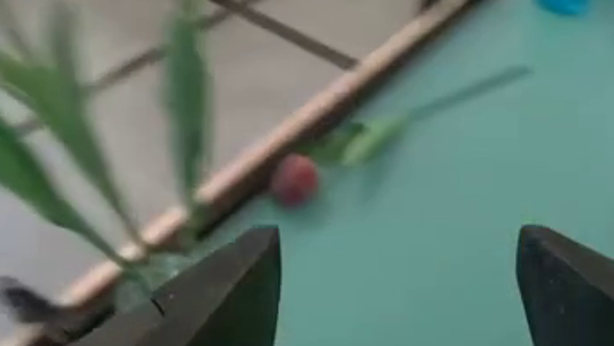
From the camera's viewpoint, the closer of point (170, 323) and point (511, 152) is point (170, 323).
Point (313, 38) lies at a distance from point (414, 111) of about 166.1 centimeters.
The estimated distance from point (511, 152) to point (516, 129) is 3.4 centimeters.
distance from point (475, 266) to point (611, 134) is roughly 21.7 centimeters
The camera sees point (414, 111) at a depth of 57.5 centimeters.
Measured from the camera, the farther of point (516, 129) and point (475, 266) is point (516, 129).
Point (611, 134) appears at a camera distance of 54.1 centimeters.
